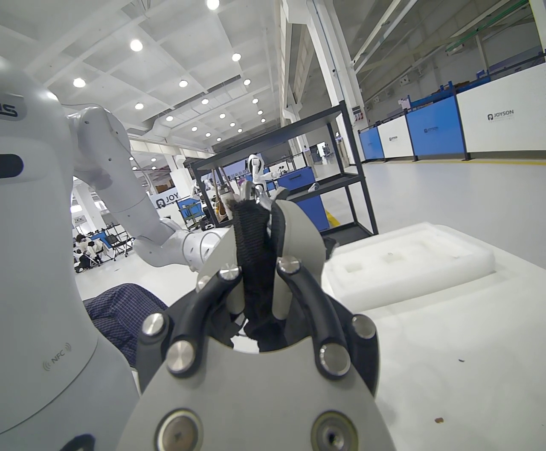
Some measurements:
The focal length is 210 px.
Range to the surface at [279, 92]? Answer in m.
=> Roughly 6.766 m
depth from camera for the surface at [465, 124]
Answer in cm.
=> Roughly 270.1 cm
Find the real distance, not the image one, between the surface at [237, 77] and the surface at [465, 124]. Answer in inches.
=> Roughly 227.7 in
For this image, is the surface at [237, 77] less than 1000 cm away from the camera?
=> Yes
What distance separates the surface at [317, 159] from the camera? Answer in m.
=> Roughly 5.969 m
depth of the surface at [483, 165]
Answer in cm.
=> Roughly 257.2 cm
